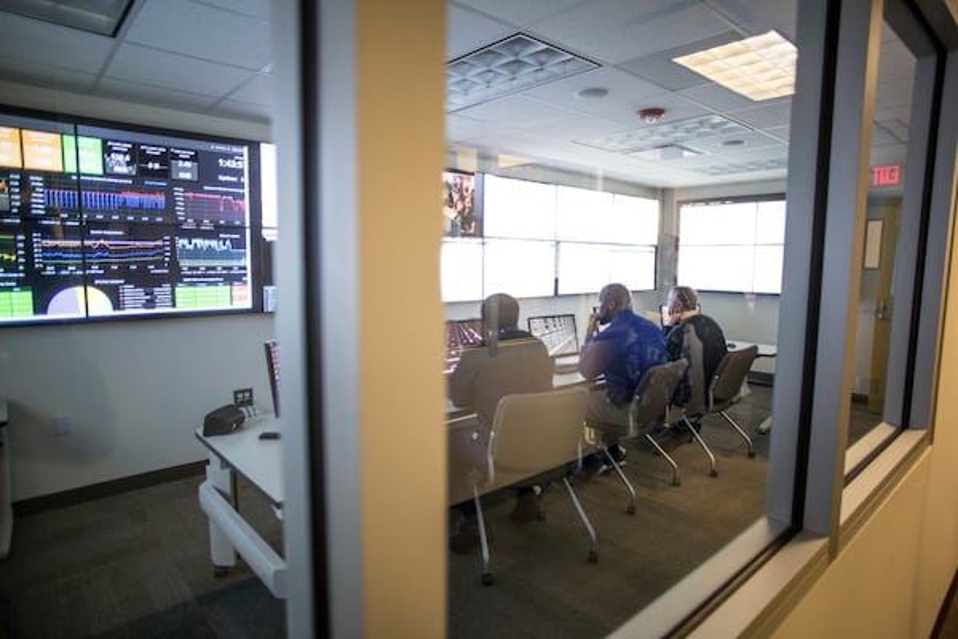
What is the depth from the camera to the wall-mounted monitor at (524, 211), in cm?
233.6
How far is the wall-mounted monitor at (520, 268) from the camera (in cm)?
231.6
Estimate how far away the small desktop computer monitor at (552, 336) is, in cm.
288.1
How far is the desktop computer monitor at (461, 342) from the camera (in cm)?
208.3
